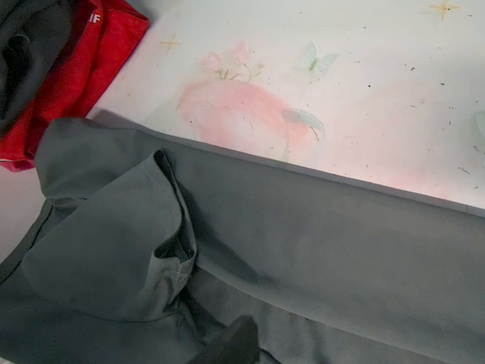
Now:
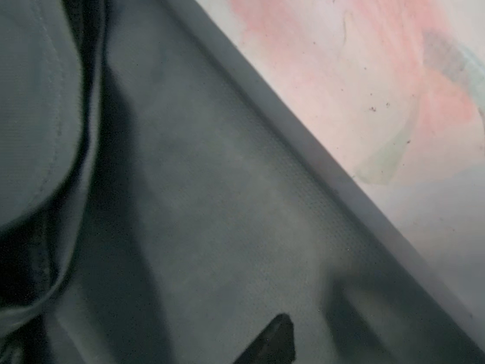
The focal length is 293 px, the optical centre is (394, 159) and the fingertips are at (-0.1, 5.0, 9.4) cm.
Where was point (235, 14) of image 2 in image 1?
[208, 142]
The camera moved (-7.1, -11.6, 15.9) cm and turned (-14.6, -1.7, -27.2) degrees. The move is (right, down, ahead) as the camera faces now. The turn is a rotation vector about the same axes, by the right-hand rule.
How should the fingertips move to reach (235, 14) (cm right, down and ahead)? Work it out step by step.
Match in image 1: (208, 142)
Lens distortion: small, but non-square pixels can throw off triangulation
Depth by eye ≈ 13.0 cm
Right of the camera ≈ -7.1 cm
Down from the camera ≈ -6.0 cm
From the fingertips = (right, down, depth) - fingertips = (-7.1, -6.0, 13.0) - (-0.1, 5.0, 9.4) = (-7.0, -11.0, 3.6) cm
Between the fingers? no
